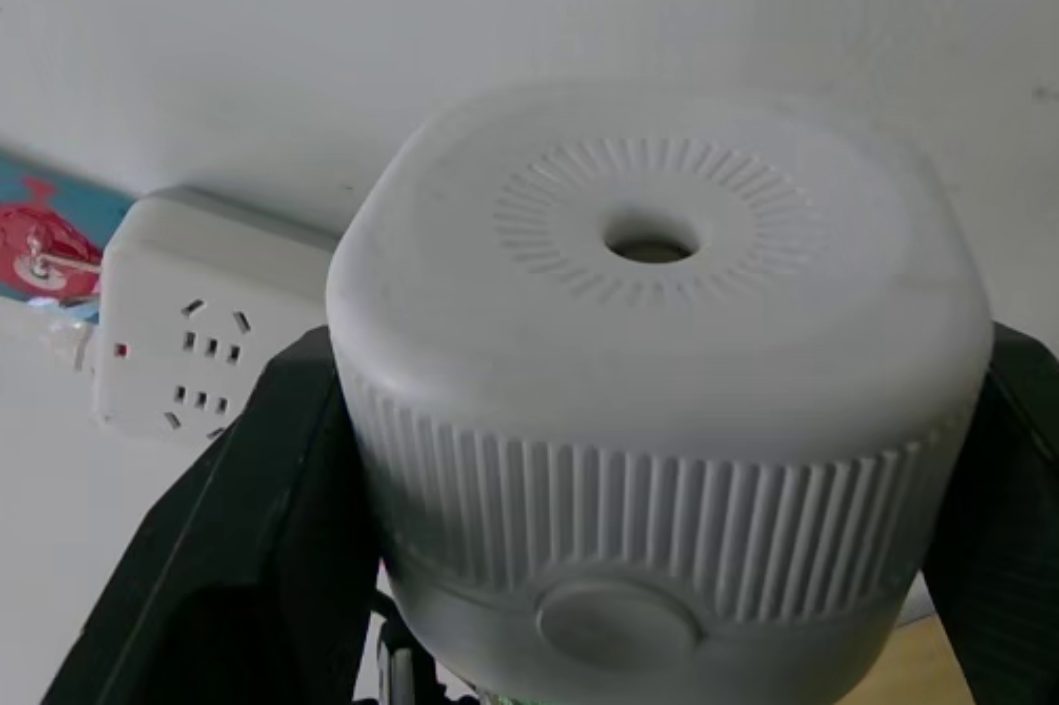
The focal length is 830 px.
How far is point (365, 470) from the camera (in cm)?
7.5
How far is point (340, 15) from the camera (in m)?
0.195
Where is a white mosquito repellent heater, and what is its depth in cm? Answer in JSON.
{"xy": [660, 335], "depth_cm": 6.5}
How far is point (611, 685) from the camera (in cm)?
7.4
